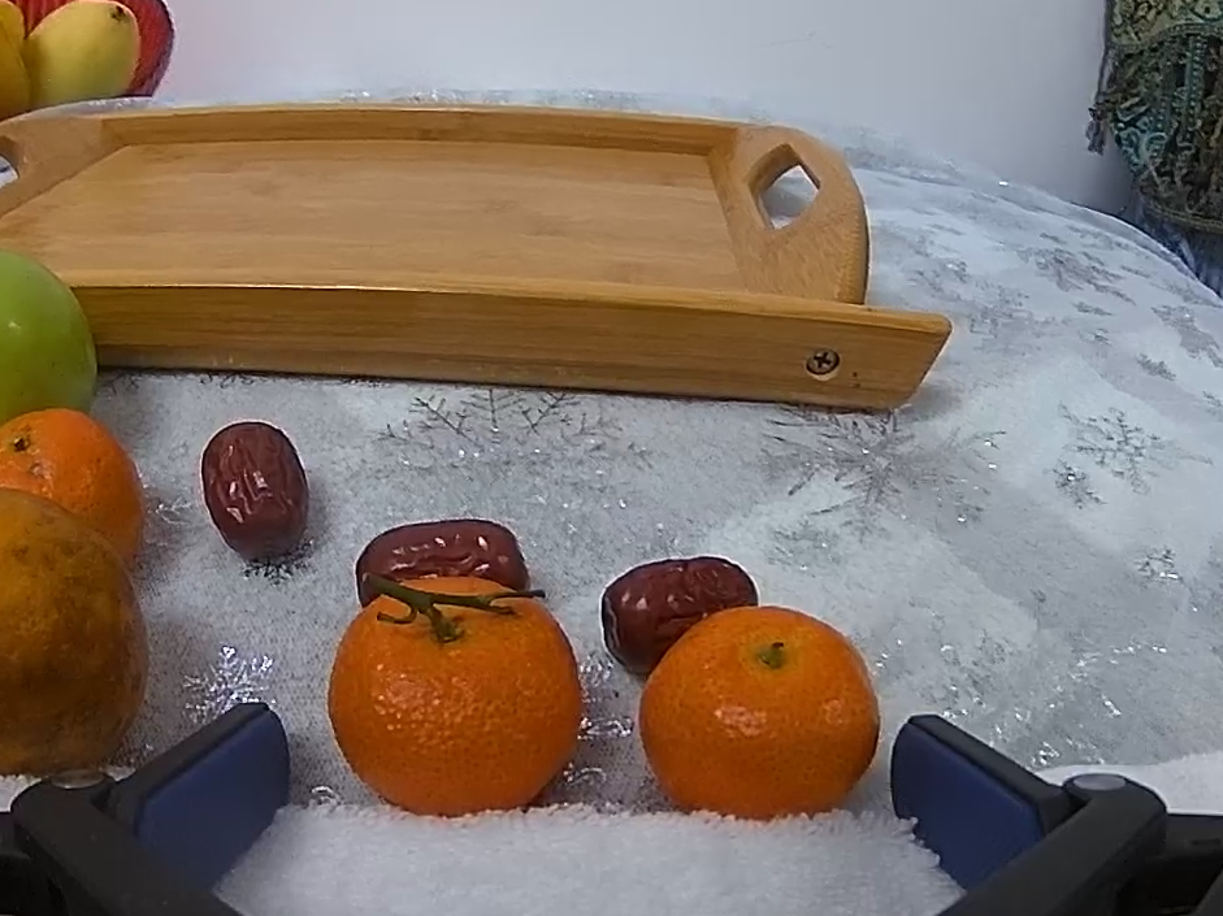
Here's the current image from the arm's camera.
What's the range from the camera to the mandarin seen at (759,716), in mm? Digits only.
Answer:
137
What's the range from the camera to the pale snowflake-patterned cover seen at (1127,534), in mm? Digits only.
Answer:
214
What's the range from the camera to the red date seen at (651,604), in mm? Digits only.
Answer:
166
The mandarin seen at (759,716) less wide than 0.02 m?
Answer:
no
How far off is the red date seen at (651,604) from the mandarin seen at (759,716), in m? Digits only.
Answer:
0.035
